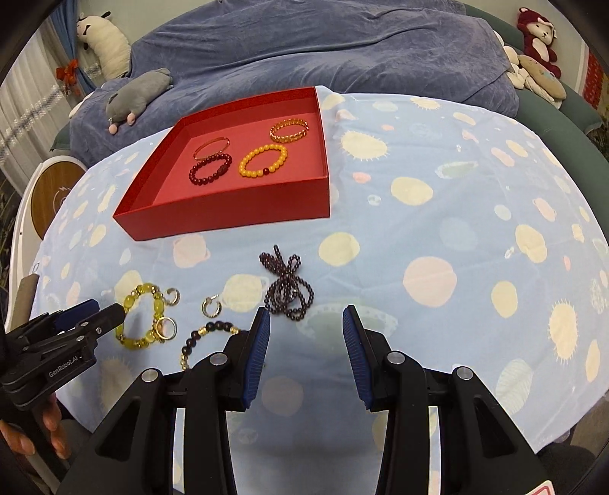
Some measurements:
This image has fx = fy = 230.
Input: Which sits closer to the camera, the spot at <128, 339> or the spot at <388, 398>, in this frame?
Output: the spot at <388, 398>
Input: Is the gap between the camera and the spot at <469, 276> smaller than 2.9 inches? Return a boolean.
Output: false
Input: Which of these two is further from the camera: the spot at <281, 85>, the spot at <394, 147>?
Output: the spot at <281, 85>
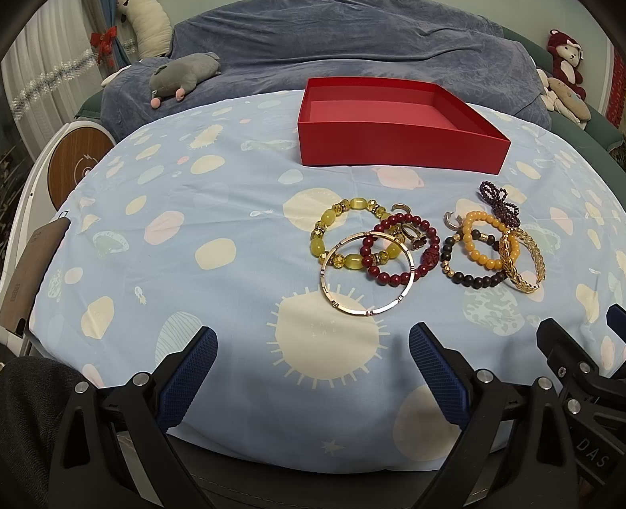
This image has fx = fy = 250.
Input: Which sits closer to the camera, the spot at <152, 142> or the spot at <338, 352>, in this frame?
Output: the spot at <338, 352>
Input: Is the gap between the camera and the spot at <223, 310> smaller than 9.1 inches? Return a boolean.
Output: true
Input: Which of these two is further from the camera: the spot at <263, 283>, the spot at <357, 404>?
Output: the spot at <263, 283>
